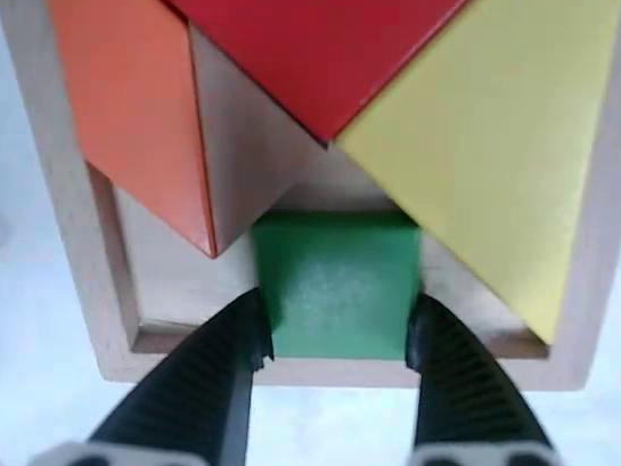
The red triangle seen at (317, 22) sits 9 centimeters from the camera.
The range from the camera to the tray seen at (58, 180) is 12 centimeters.
As far as I can tell, the yellow triangle seen at (497, 133) is 10 centimeters from the camera.
